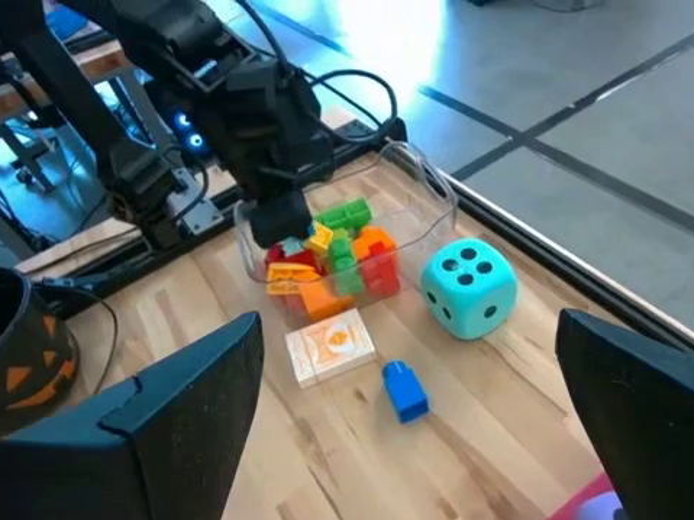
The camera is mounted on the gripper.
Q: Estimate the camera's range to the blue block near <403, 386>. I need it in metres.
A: 0.48 m
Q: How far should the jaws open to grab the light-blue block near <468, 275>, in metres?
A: 0.11 m
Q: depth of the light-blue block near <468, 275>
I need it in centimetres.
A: 50 cm
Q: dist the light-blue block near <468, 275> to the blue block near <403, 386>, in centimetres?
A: 13 cm
